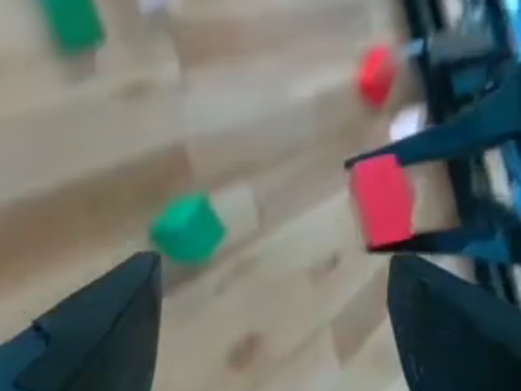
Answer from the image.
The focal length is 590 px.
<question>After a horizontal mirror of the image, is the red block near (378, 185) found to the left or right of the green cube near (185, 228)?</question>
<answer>left</answer>
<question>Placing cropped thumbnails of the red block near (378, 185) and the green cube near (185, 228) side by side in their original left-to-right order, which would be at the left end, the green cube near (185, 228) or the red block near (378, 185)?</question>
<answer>the green cube</answer>
